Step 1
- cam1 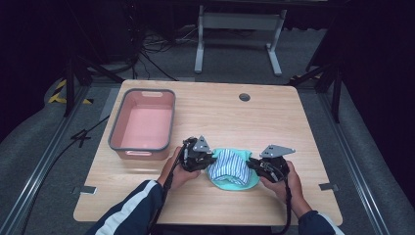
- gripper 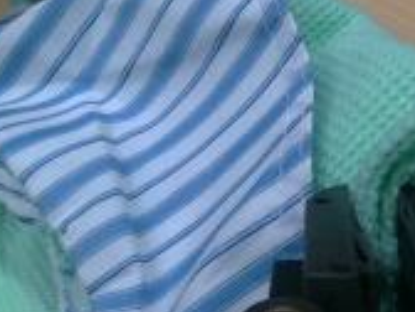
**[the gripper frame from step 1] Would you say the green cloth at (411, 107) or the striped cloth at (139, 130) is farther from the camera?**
the striped cloth

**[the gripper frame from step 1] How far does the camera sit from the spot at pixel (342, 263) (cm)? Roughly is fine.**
7 centimeters

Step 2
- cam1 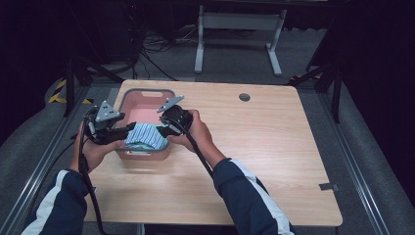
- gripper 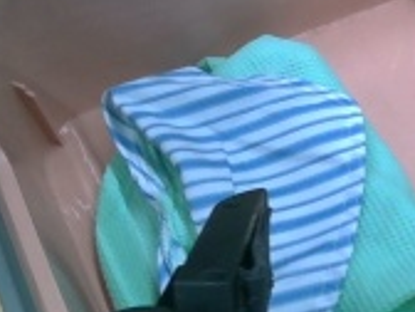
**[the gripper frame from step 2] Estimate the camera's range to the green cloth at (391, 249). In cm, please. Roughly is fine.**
20 centimeters

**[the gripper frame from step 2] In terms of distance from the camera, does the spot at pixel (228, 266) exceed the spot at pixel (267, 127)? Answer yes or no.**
no

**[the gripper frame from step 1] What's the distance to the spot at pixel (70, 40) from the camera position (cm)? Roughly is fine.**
13 centimeters

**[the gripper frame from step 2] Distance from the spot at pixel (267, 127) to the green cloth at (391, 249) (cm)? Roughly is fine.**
7 centimeters

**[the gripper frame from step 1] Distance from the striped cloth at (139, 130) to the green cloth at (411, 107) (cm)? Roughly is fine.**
6 centimeters

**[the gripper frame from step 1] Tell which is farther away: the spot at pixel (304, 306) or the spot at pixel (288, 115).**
the spot at pixel (288, 115)

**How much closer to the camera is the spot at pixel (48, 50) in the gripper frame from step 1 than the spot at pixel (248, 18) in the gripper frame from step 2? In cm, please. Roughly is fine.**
15 centimeters

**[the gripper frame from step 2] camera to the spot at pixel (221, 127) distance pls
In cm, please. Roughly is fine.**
24 centimeters

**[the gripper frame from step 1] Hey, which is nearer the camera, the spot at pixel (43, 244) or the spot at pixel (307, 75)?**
the spot at pixel (307, 75)

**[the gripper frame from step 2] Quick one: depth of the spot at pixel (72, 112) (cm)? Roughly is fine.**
28 centimeters

